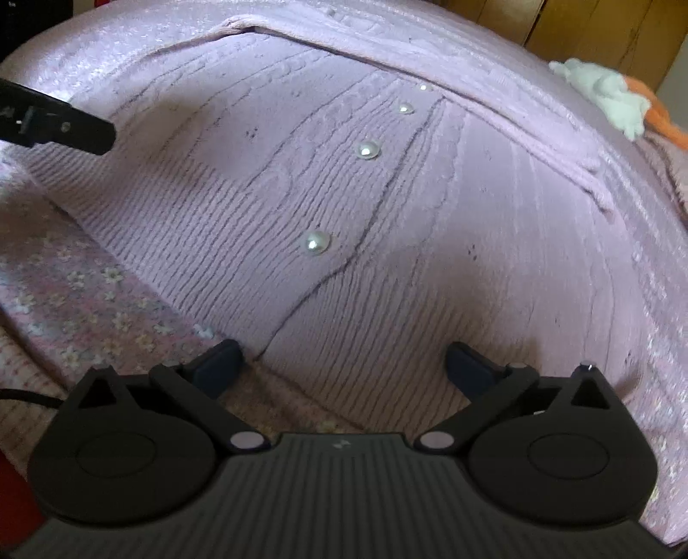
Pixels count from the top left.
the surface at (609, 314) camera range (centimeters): 15.6
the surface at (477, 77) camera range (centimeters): 34.6
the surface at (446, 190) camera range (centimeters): 17.5
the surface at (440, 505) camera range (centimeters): 3.9
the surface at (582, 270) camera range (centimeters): 17.2
